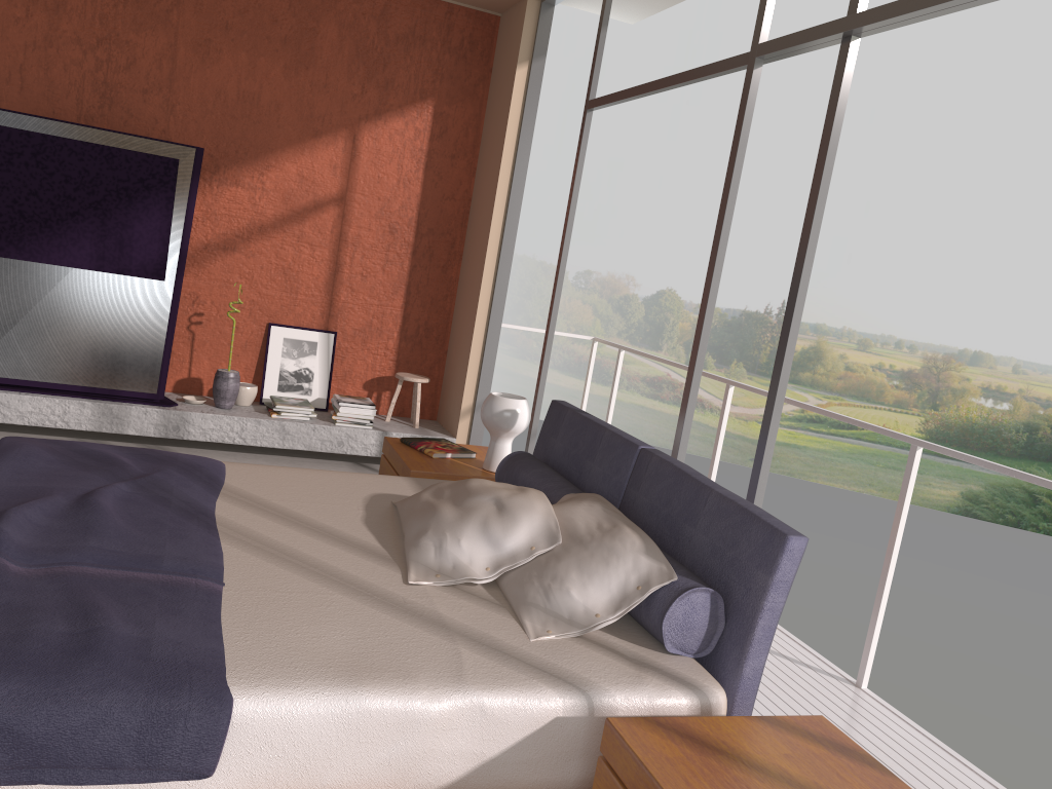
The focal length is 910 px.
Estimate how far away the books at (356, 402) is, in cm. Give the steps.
Edge pixels: (330, 400), (374, 404)
Actual size: about 29.4 cm
Apparent size = sqrt((374 - 330)^2 + (404 - 400)^2) = 44 px
Distance = focal length * actual size / apparent size = 910 * 29.4 / 44 = 608.0 cm
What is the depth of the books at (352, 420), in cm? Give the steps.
Edge pixels: (332, 418), (372, 422)
Actual size: about 27.4 cm
Apparent size = sqrt((372 - 332)^2 + (422 - 418)^2) = 40 px
Distance = focal length * actual size / apparent size = 910 * 27.4 / 40 = 623.4 cm
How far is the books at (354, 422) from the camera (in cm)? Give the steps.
Edge pixels: (331, 418), (372, 423)
Actual size: about 27.6 cm
Apparent size = sqrt((372 - 331)^2 + (423 - 418)^2) = 41 px
Distance = focal length * actual size / apparent size = 910 * 27.6 / 41 = 612.6 cm
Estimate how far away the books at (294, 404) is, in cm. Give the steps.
Edge pixels: (270, 403), (314, 408)
Actual size: about 28.7 cm
Apparent size = sqrt((314 - 270)^2 + (408 - 403)^2) = 44 px
Distance = focal length * actual size / apparent size = 910 * 28.7 / 44 = 593.6 cm
